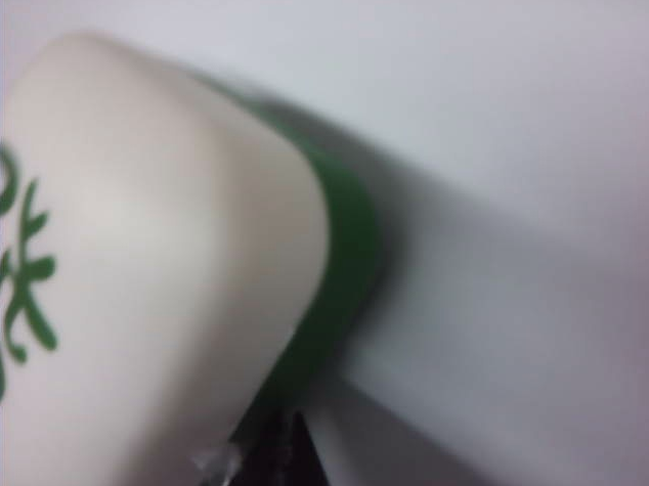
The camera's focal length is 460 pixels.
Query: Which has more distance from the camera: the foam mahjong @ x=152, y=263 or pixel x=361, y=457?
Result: Pixel x=361, y=457.
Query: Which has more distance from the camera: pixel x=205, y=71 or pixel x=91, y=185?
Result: Pixel x=205, y=71.
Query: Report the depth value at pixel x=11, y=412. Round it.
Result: 9 cm.
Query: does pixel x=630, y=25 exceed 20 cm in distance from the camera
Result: No.
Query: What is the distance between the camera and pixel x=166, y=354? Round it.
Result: 7 cm.
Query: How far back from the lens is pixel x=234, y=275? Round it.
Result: 7 cm.
